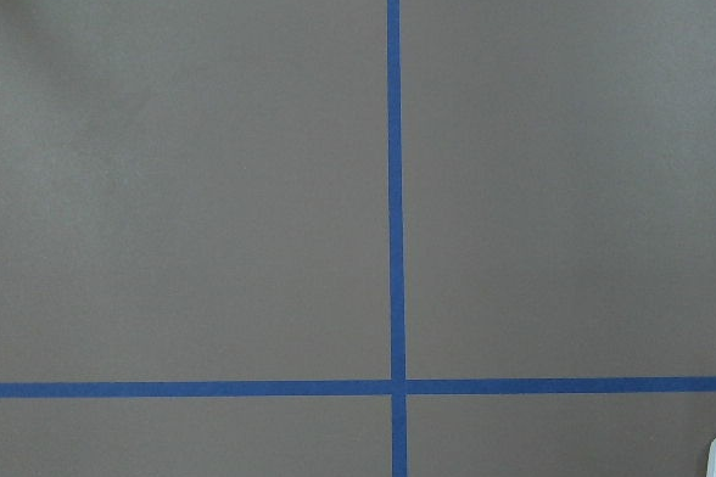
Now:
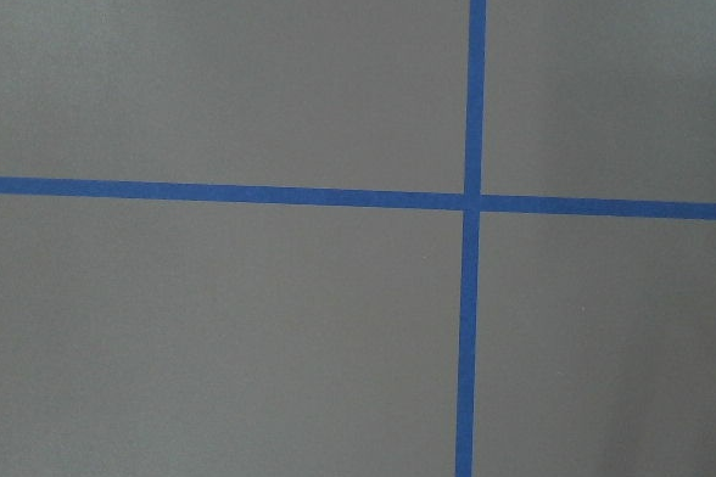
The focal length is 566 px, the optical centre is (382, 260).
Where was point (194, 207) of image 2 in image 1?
[156, 402]
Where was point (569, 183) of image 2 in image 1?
[483, 365]
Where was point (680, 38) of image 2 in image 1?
[566, 237]
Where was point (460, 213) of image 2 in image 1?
[389, 397]
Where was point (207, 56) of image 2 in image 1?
[172, 273]
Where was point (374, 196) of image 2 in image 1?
[312, 385]
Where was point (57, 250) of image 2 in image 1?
[35, 446]
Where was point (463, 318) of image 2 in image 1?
out of view
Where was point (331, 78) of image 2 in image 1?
[275, 286]
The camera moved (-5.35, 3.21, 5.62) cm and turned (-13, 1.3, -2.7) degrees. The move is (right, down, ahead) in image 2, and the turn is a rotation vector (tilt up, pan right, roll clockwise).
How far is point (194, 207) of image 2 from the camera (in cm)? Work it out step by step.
Match in image 1: (156, 402)
Lens distortion: small
Without the rotation = (156, 402) rotated by (13, -1.3, 2.7) degrees = (144, 261)
Shift in y = 261 - 207 = 54 px
Pixels from centre = 261 - 260 = 1 px
Depth = (focal length × move down - pixels from centre × move ahead) / shift = (566 × 3.21 - 1 × 5.62) / 54 = (1816.86 - 5.62) / 54 = 1811.24 / 54 = 33.5 cm
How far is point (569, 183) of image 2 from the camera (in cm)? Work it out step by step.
Match in image 1: (483, 365)
Lens distortion: small
Without the rotation = (483, 365) rotated by (13, -1.3, 2.7) degrees = (466, 240)
Shift in x = 466 - 569 = -103 px
Pixels from centre = 466 - 382 = 84 px
Depth = (focal length × move right - pixels from centre × move ahead) / shift = (566 × (-5.35) - 84 × 5.62) / (-103) = (-3028.1 - 472.08) / (-103) = -3500.18 / (-103) = 34.0 cm
